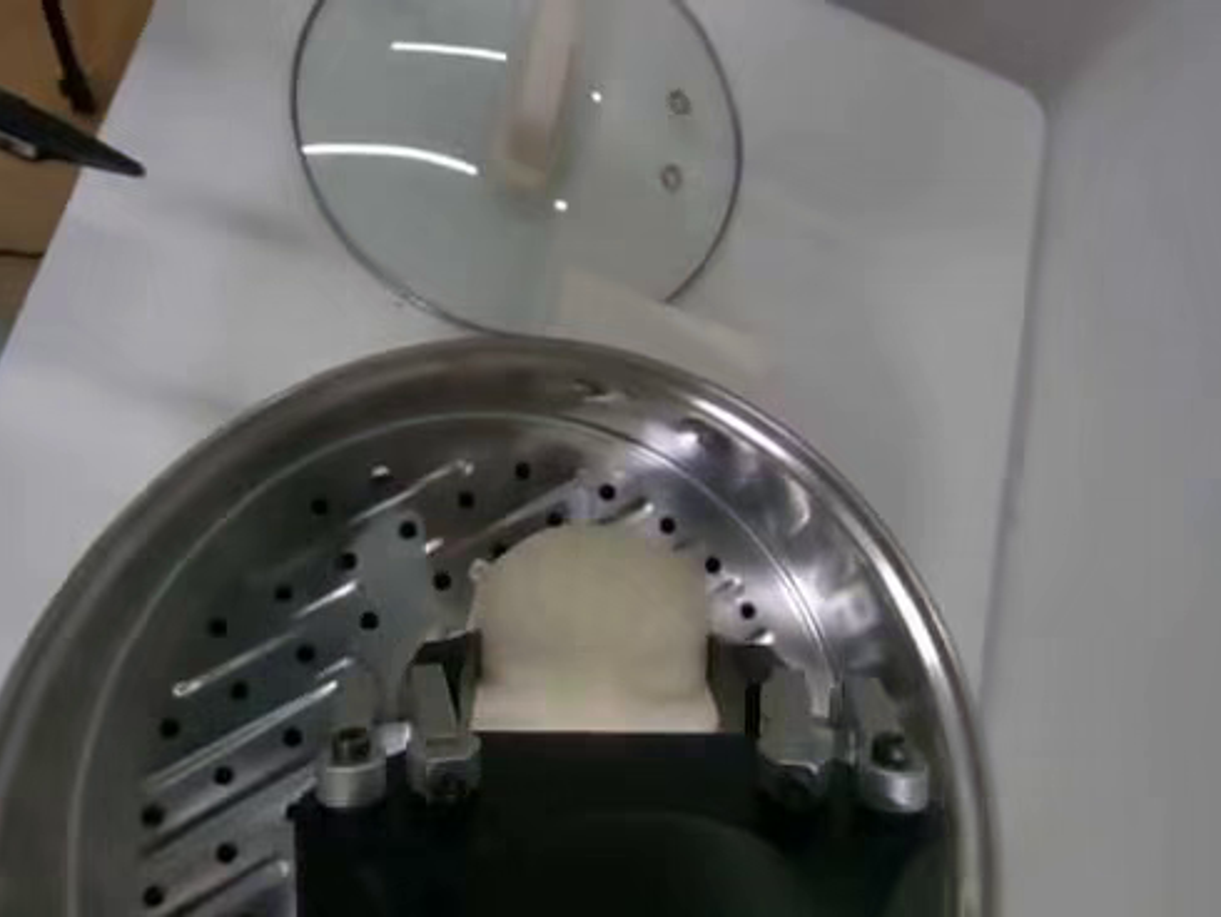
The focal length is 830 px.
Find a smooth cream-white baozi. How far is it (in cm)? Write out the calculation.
Pixel: (589, 636)
Opposite edges: (479, 627), (708, 627)
Span in pixels = 708 - 479 = 229 px
Physical span ≈ 6.4 cm
Depth = focal length × physical span / span in pixels = 830 × 6.4 / 229 = 23.2 cm
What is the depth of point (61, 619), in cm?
21.7
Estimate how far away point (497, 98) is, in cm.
52.4
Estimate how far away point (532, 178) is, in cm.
48.9
